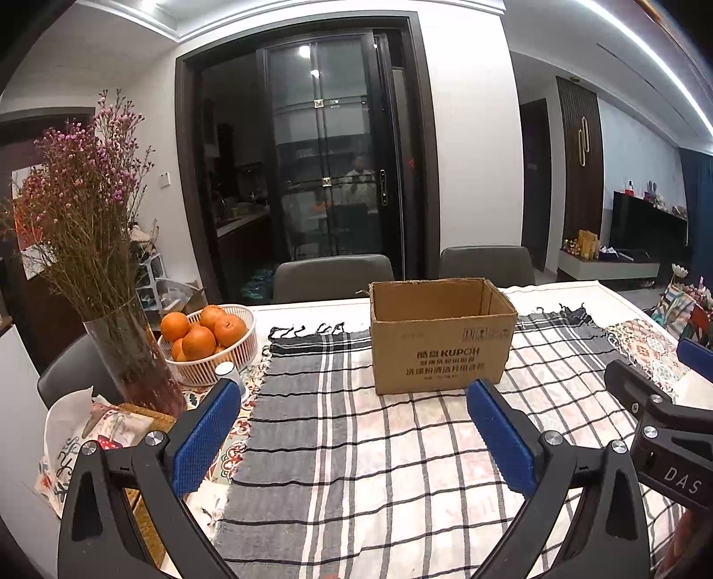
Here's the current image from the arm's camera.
point [412, 177] depth estimate = 155.8 centimeters
viewer distance to point [439, 304] = 53.0 centimeters
point [226, 514] camera range = 25.3 centimeters
